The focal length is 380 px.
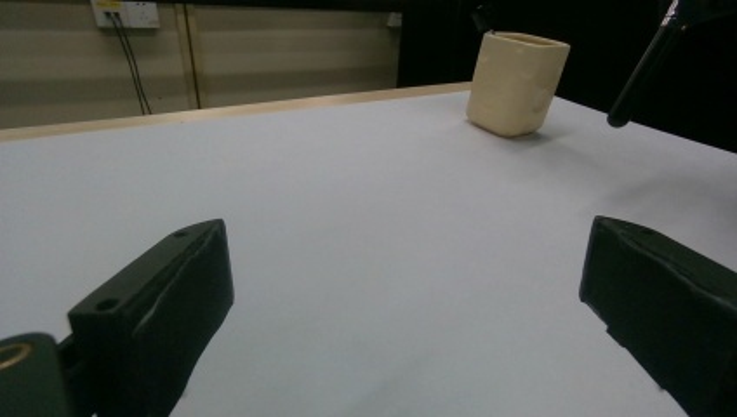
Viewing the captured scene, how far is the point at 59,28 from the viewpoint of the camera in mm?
1093

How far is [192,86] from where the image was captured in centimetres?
139.6

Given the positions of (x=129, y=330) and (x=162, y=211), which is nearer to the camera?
(x=129, y=330)

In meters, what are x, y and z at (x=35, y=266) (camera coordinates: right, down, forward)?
(-0.191, 0.033, 0.214)

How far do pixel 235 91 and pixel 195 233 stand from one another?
1.59 meters

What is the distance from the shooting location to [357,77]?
180.8cm

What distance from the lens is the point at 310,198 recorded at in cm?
30.3

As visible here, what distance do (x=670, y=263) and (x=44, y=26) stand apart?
1.50 m

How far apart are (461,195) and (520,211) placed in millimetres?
51

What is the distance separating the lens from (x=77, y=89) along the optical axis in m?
1.18

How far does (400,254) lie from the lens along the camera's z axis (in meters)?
0.26

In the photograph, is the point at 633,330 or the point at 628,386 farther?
the point at 628,386

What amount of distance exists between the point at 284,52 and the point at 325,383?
5.201ft

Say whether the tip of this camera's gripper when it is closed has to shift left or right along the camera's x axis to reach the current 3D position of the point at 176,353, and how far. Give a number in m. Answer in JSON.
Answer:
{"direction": "left", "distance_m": 0.045}

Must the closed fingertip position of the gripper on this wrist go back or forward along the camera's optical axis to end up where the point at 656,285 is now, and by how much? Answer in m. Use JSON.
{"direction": "back", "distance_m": 0.043}

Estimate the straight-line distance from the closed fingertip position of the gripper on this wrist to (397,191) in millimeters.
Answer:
214

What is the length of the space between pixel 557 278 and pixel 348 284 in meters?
0.14

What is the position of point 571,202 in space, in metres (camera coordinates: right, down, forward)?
(0.184, -0.006, 0.343)

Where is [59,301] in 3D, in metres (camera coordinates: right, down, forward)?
(-0.162, 0.049, 0.196)

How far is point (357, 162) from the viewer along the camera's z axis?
36.7 cm

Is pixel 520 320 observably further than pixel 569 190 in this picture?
No

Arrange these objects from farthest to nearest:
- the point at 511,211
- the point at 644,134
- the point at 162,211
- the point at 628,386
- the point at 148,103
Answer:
the point at 148,103
the point at 644,134
the point at 511,211
the point at 162,211
the point at 628,386

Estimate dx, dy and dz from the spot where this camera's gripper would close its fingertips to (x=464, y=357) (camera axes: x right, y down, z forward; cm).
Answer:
(3.9, 6.8, 7.9)

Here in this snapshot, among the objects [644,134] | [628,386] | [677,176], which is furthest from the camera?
[644,134]

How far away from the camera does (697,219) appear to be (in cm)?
33.9

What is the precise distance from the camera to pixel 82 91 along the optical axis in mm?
1193

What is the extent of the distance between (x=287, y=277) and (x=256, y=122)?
0.830ft
